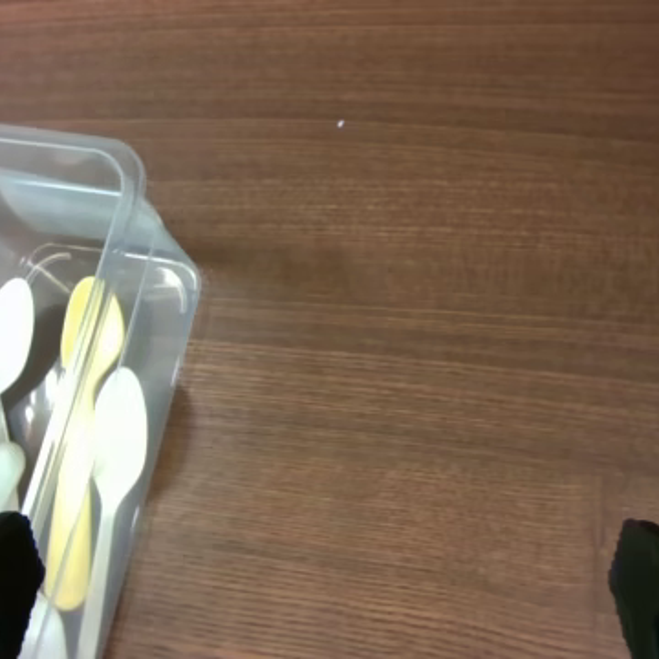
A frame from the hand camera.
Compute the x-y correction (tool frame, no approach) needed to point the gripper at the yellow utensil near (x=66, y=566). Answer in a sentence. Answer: Slide 0.119 m left and 0.141 m down.
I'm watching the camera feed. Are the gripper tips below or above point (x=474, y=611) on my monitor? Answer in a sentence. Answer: The gripper tips appear above point (x=474, y=611) in the picture.
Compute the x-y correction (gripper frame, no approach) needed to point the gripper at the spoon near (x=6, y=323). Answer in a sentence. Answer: It's 0.165 m left and 0.053 m down.
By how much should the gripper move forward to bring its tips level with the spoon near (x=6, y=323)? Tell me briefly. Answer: The spoon near (x=6, y=323): 0.205 m.
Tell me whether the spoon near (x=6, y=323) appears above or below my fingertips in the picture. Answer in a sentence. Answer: The spoon near (x=6, y=323) appears above the fingertips in the picture.
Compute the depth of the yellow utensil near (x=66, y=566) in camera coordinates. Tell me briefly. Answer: About 0.271 m from the camera.
